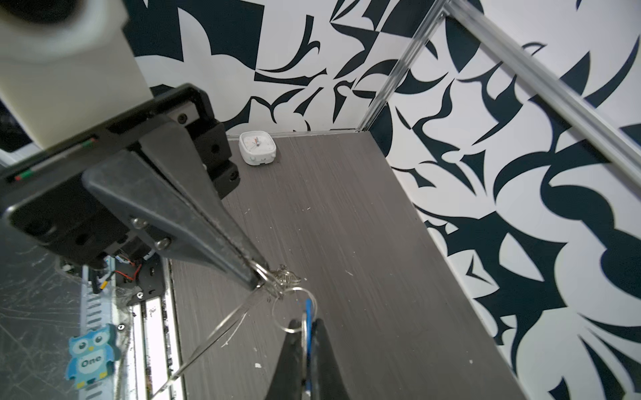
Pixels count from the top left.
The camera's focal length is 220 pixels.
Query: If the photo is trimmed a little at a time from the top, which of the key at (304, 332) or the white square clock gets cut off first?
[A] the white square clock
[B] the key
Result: A
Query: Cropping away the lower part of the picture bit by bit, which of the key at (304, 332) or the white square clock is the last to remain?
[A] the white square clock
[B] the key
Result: A
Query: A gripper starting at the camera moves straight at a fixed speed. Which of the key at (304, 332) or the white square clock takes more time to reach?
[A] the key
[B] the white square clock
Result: B
